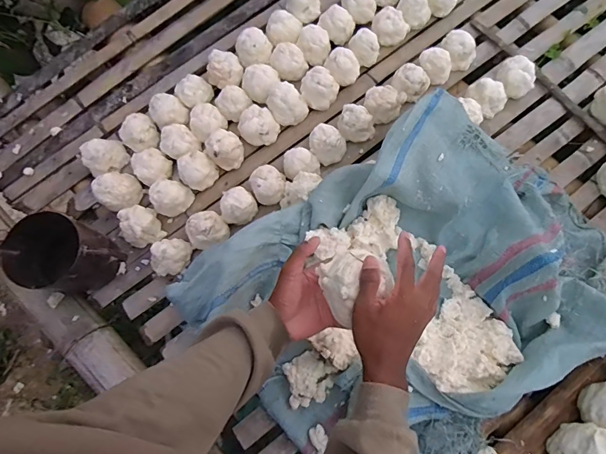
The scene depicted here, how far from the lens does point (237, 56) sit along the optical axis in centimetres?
82.5

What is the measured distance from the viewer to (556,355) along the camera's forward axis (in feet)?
2.031

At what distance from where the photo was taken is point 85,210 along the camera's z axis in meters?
0.805

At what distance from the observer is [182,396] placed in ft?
1.398

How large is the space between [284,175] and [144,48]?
1.410ft

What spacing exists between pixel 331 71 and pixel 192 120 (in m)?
0.290

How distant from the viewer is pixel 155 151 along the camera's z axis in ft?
2.567

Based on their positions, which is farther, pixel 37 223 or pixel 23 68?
pixel 23 68

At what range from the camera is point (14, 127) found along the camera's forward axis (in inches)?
33.76

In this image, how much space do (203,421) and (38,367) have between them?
1186mm

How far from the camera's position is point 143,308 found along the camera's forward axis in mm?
745

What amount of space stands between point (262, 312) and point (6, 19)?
3.285ft

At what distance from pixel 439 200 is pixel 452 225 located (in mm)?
69

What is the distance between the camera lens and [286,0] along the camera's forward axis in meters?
0.860

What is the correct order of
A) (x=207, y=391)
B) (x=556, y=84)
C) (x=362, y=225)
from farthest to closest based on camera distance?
(x=556, y=84) > (x=362, y=225) > (x=207, y=391)

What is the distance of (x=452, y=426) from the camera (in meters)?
0.658

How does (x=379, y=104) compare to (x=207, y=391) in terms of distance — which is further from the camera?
(x=379, y=104)

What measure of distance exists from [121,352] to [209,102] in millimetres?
503

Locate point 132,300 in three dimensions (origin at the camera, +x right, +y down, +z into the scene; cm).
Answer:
(-30.9, 13.3, 75.5)

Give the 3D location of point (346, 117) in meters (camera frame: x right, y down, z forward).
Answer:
(0.084, -0.208, 0.762)

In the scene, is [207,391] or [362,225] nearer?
[207,391]

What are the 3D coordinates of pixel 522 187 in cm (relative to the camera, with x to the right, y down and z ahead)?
(41.5, -7.4, 73.6)

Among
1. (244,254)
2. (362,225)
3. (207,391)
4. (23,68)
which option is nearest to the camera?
(207,391)
